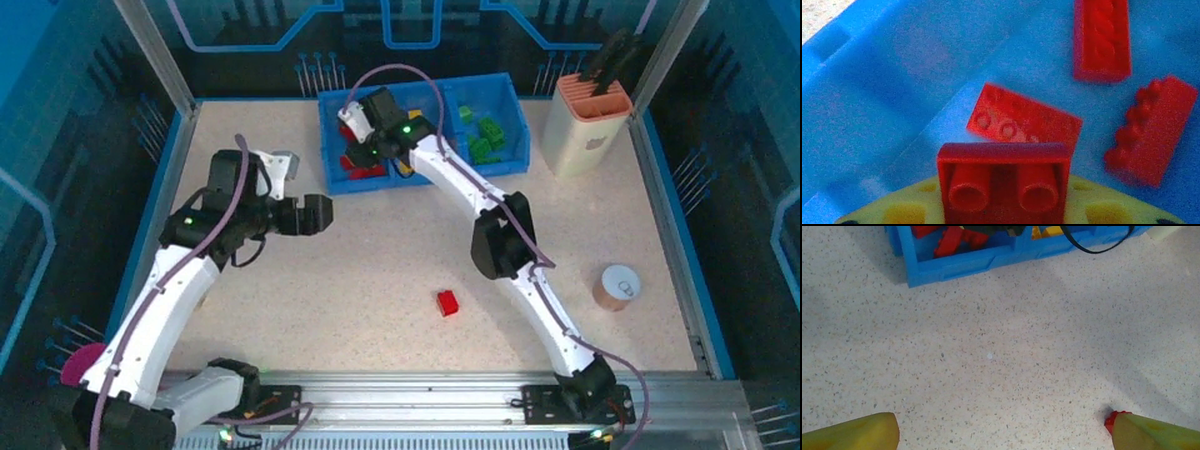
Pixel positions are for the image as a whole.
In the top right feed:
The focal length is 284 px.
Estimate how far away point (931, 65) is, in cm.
13.9
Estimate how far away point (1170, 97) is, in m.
0.16
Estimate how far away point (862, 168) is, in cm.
14.5
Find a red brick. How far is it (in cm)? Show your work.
Location: (1003, 198)
Edges: (941, 199), (1066, 199)
Size in pixels = 1066 - 941 = 125 px
Real size ~ 3.2 cm
Distance from the camera = focal length * real size / size in pixels = 284 * 3.2 / 125 = 7.3 cm
